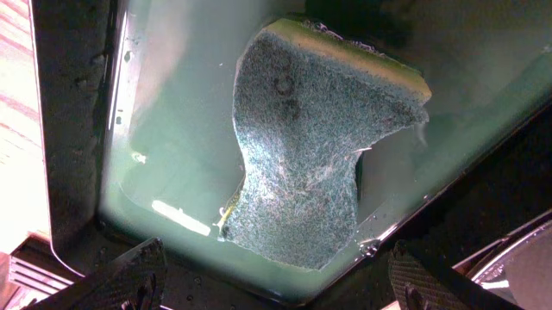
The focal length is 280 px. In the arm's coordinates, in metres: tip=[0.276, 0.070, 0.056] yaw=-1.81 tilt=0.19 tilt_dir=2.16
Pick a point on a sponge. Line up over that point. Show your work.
Sponge: at (302, 155)
Where the gripper would land: (285, 195)
Error right in the picture ≈ 0.006 m
Error up in the picture ≈ 0.022 m
Picture right, in the arm's axes = (cos(yaw), sin(yaw)) = (cos(-1.81), sin(-1.81)) = (-0.237, -0.972)
Picture up, in the arm's axes = (-sin(yaw), cos(yaw)) = (0.972, -0.237)
Move = error right * picture right + error up * picture up = 0.006 * (-0.237, -0.972) + 0.022 * (0.972, -0.237) = (0.020, -0.011) m
Target = tip + move = (0.276, 0.070) + (0.020, -0.011) = (0.296, 0.059) m
Distance to move = sqrt(0.020^2 + (-0.011)^2) = 0.023 m
Lined up before moving (within 0.02 m)? 0.023 >= 0.02, so no
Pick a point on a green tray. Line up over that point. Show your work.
Green tray: at (173, 129)
Where the gripper would land: (285, 195)
Error right in the picture ≈ -0.065 m
Error up in the picture ≈ 0.008 m
Picture right, in the arm's axes = (cos(yaw), sin(yaw)) = (cos(-1.81), sin(-1.81)) = (-0.237, -0.972)
Picture up, in the arm's axes = (-sin(yaw), cos(yaw)) = (0.972, -0.237)
Move = error right * picture right + error up * picture up = -0.065 * (-0.237, -0.972) + 0.008 * (0.972, -0.237) = (0.023, 0.061) m
Target = tip + move = (0.276, 0.070) + (0.023, 0.061) = (0.299, 0.131) m
Distance to move = sqrt(0.023^2 + 0.061^2) = 0.065 m
Lined up before moving (within 0.02 m)? 0.065 >= 0.02, so no
